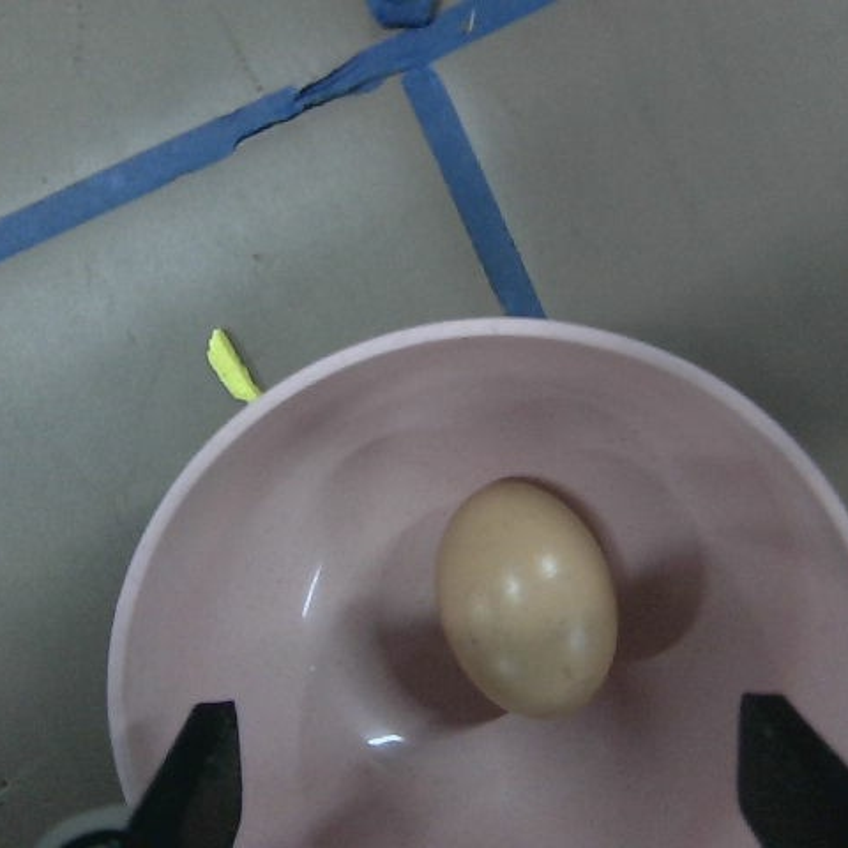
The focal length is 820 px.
How far past the fingertips, in the pointing direction, is the egg located at (523, 578)? (in centimetres)
Something like 2.9 centimeters.
Gripper-to-tiny yellow scrap located at (225, 361) alignment offset, please. (in centimetres)
Go 6.3 centimeters to the left and 6.9 centimeters up.
Am I, at my fingertips, closer than 13 centimeters to the pink bowl located at (280, 592)? Return a boolean.
true
